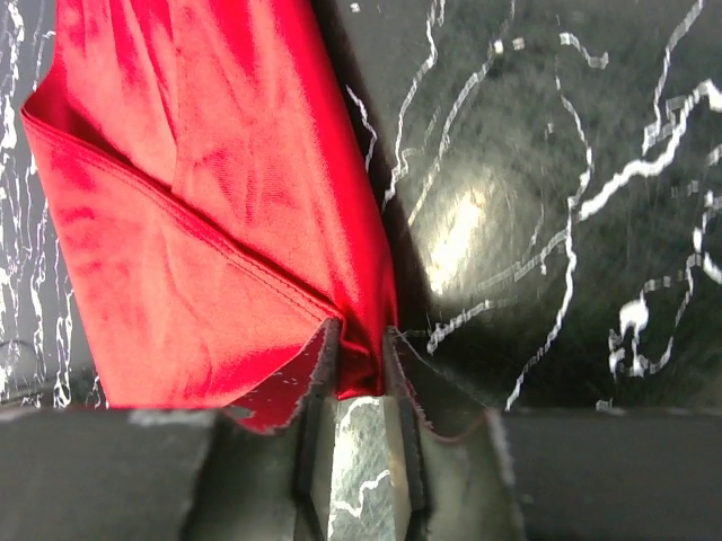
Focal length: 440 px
Who's closer to the camera, the surface at x=428, y=428 or the surface at x=353, y=317?
(1) the surface at x=353, y=317
(2) the surface at x=428, y=428
Answer: (2) the surface at x=428, y=428
Can you tell how far the surface at x=403, y=138 is from the camera?
(1) 533 mm
(2) 1035 mm
(3) 141 mm
(4) 274 mm
Answer: (3) 141 mm
Tell me the distance from the viewpoint to the surface at x=481, y=299.
(1) 132 mm
(2) 94 mm
(3) 67 mm
Answer: (1) 132 mm
what is distance of the surface at x=450, y=55 to the camera
(1) 129 mm
(2) 16 mm
(3) 65 mm
(4) 33 mm
Answer: (1) 129 mm
From where this photo was taken, how far away is the surface at x=642, y=352?
(1) 109 mm
(2) 78 mm
Answer: (1) 109 mm
